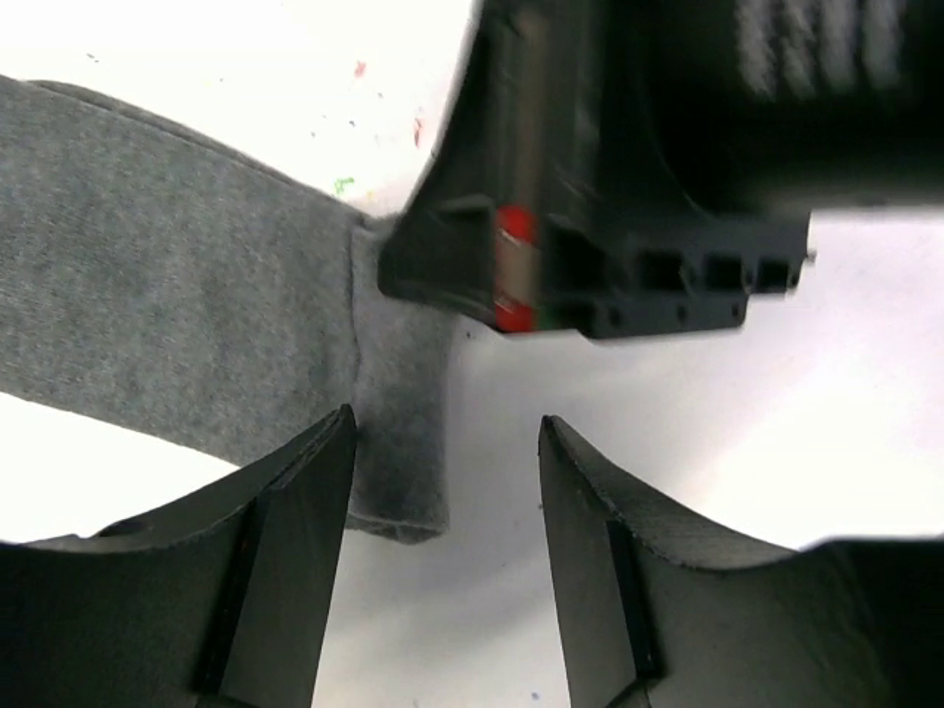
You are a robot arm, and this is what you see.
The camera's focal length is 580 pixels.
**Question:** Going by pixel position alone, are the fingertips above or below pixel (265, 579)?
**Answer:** Above.

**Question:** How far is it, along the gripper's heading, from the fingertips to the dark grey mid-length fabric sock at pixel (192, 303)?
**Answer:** About 4.1 centimetres.

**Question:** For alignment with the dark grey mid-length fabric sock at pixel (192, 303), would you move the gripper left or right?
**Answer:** Left.

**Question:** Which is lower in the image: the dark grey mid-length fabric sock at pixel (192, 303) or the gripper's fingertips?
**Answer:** The gripper's fingertips.

